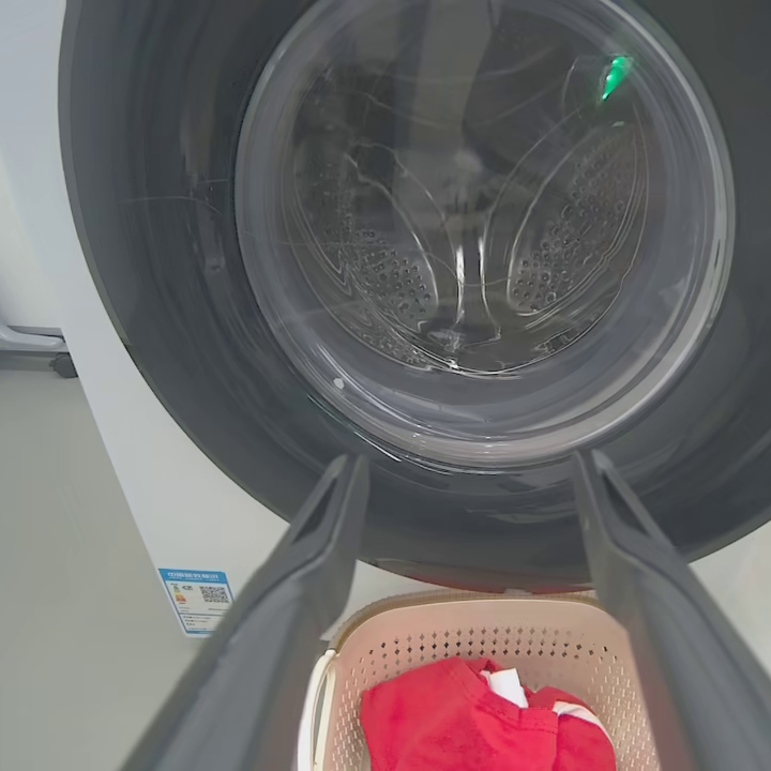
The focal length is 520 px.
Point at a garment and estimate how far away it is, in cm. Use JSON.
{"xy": [440, 724], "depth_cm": 39.8}
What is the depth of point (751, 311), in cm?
31.3
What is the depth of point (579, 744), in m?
0.427
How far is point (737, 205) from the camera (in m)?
0.299
